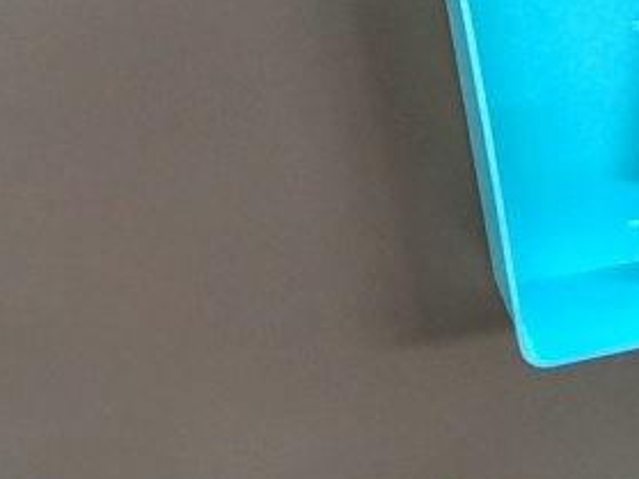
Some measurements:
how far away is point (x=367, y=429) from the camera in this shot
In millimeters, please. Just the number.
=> 629
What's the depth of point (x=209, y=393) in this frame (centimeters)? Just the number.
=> 61.6
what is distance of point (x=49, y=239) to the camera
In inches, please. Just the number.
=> 22.8
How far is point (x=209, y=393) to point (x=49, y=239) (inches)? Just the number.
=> 6.0
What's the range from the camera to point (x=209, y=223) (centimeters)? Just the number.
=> 58.0
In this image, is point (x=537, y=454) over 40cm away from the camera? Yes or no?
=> Yes
